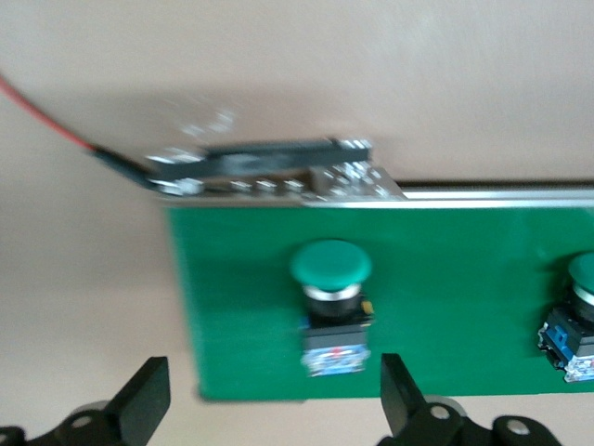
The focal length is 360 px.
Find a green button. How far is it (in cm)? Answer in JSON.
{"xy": [329, 265], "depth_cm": 19.5}
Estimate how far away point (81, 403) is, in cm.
35.3
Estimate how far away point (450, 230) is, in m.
0.198
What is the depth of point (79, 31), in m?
0.215
